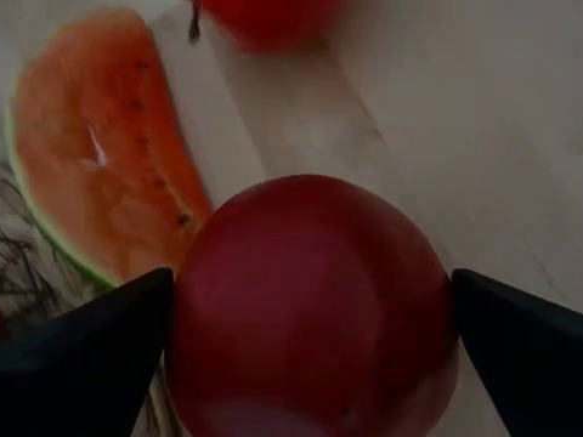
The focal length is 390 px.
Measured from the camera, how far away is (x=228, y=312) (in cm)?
8.6

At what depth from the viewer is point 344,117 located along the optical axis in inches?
6.66

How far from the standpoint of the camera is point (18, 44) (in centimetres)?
22.3

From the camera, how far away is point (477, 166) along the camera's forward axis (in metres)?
0.153

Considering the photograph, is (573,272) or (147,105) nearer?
(573,272)

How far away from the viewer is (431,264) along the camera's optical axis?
0.321ft

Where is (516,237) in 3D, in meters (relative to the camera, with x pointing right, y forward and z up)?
(0.084, 0.147, -0.007)

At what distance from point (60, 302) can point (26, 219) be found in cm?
5.0

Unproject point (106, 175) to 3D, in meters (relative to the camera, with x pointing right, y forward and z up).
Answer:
(-0.074, 0.154, 0.017)

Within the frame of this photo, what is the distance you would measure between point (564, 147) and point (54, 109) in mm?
197

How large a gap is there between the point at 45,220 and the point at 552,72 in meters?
0.197

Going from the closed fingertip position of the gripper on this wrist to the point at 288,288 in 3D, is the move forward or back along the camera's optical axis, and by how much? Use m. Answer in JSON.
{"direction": "back", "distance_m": 0.025}

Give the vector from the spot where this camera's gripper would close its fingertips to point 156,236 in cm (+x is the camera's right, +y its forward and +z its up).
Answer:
(-6.0, 4.2, 1.3)

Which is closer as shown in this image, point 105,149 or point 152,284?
point 152,284

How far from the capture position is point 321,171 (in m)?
0.168

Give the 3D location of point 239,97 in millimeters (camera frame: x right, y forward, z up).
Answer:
(-24, 183, 56)

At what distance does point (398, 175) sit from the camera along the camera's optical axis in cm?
16.0

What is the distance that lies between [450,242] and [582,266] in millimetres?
45

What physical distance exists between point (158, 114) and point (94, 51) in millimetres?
38

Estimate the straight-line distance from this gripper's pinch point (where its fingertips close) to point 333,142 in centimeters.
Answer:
8.0

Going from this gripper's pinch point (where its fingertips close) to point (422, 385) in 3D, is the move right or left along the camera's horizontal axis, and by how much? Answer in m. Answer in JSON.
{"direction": "right", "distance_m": 0.022}

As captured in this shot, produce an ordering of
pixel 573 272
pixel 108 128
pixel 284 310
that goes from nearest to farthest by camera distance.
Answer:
pixel 284 310, pixel 573 272, pixel 108 128

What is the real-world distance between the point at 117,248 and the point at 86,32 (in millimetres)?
103

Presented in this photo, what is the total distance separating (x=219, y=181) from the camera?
0.180 m

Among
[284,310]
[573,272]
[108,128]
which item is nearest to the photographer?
[284,310]

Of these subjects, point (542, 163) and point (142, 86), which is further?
point (142, 86)

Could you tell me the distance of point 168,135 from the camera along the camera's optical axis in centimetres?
17.6
